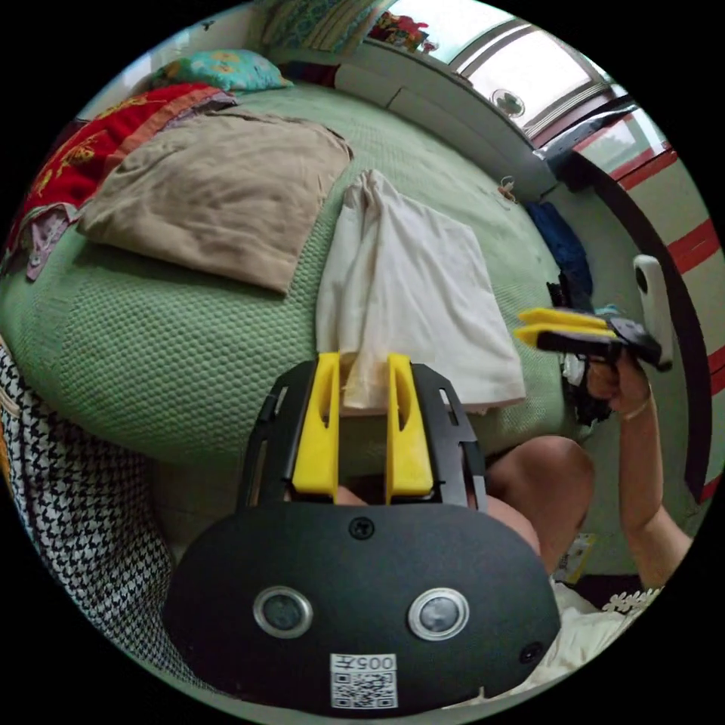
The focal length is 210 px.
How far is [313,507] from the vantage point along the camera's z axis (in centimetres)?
5.0

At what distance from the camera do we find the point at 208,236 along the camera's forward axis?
158 mm

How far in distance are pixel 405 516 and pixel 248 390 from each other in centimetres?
17.3

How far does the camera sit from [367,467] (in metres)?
0.22

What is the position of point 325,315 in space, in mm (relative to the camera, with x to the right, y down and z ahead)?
(-42, -54, 210)

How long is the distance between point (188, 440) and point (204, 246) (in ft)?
0.64

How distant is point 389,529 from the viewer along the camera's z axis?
0.05 meters

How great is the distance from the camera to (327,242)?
235 mm

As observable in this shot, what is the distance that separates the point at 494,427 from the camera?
0.30m

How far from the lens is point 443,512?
4.9cm

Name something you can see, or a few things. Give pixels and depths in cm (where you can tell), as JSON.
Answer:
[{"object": "tan cloth", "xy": [218, 188]}, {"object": "teal pillow", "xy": [218, 69]}, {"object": "red cloth", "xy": [84, 150]}, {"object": "green bedcover", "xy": [150, 339]}, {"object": "bed", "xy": [510, 288], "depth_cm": 42.2}, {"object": "white t-shirt", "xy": [423, 301]}]

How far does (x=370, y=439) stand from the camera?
8.62 inches

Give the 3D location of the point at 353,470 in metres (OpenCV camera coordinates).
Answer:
(-0.013, 0.110, 0.214)

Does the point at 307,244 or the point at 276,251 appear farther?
the point at 307,244

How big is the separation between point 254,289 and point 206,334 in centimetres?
6.7

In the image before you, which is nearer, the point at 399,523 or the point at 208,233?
the point at 399,523

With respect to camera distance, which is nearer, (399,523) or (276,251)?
(399,523)

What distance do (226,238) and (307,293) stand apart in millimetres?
109
